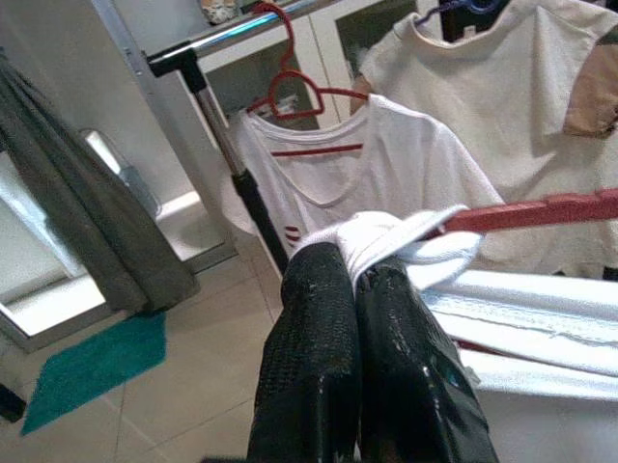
The point at [32, 194] lies at roughly 1168mm from the camera.
Measured from the camera, the closer of the point at [20, 69] and the point at [329, 295] is the point at [329, 295].
The real-world distance between the point at [20, 69] and the point at [67, 171] is approximately 324mm.
The point at [558, 135] lies at roughly 571mm from the camera.
The estimated distance from the point at [32, 194] to the point at [558, 135] is 1339mm.
Of the two, the point at [67, 171] and the point at [408, 313], the farther is the point at [67, 171].
Going straight from the point at [408, 313] to the point at [9, 79] covers 1319mm.
